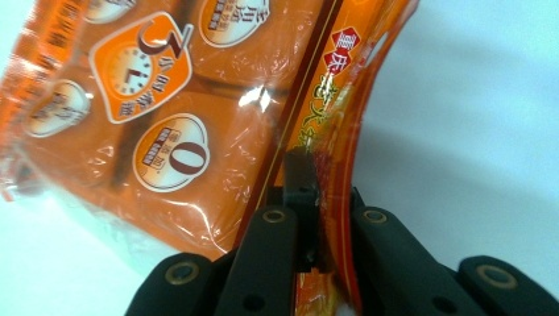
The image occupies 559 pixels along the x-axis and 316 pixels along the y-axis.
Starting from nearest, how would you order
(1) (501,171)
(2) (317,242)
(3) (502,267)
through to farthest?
(3) (502,267)
(2) (317,242)
(1) (501,171)

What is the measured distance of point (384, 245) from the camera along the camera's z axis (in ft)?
0.204

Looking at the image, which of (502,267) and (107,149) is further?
(107,149)

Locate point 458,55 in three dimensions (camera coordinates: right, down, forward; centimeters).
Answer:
(9.0, -5.1, 14.3)

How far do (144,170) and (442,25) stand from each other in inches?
6.52

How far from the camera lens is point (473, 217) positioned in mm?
131

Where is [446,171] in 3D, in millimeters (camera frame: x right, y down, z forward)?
(80, 7, 137)

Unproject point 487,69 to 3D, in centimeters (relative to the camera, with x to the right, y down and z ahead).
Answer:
(10.3, -4.4, 14.0)

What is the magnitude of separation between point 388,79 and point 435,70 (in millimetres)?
23

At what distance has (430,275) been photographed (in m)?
0.053

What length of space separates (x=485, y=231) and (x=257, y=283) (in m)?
0.126

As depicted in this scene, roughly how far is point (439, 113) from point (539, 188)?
54 millimetres

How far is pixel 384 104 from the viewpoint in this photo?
0.146 meters

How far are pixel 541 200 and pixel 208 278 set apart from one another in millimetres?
150

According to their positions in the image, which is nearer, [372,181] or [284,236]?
[284,236]

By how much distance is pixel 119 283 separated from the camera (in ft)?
0.520

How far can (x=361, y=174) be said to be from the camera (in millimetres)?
143

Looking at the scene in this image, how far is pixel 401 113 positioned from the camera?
144 millimetres

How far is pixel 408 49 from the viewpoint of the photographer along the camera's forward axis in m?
0.148

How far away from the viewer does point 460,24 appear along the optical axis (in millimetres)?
145

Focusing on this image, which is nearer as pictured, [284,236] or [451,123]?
[284,236]

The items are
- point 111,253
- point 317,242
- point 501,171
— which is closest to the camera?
point 317,242
